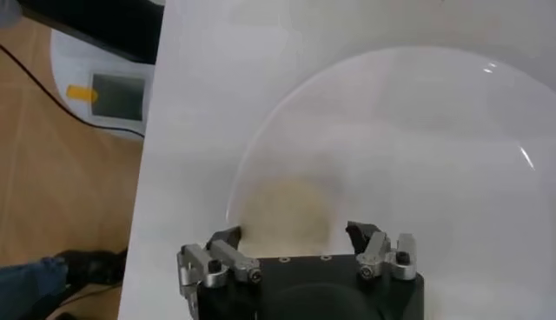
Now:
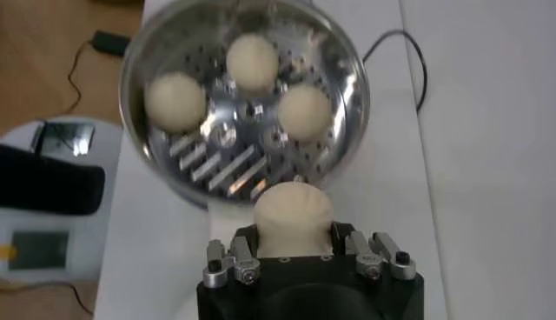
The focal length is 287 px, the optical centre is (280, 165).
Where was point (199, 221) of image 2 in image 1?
out of view
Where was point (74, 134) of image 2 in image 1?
out of view
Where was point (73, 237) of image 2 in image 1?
[147, 88]
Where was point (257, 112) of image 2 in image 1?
out of view
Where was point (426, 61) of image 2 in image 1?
out of view
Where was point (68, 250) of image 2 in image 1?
[143, 101]
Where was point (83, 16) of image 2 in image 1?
out of view
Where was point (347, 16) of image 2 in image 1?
out of view
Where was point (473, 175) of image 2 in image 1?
out of view
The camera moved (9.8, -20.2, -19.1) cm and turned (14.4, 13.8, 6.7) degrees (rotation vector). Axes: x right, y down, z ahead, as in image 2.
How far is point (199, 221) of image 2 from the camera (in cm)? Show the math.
Same point in image 1: out of view, so can't triangulate
Depth by eye ≈ 49.8 cm
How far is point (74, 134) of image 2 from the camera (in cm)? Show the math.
Same point in image 1: out of view, so can't triangulate
Depth by eye ≈ 104.7 cm
